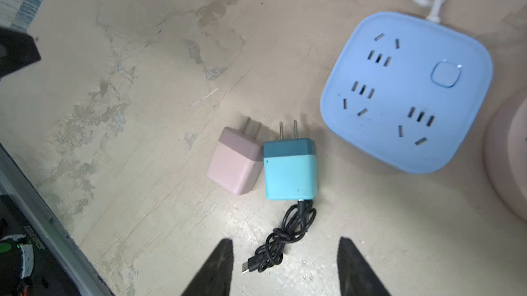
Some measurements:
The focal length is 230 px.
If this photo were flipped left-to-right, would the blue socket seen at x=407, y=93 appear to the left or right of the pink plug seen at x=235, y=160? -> left
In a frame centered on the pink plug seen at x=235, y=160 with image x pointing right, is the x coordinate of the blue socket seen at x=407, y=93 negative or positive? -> positive
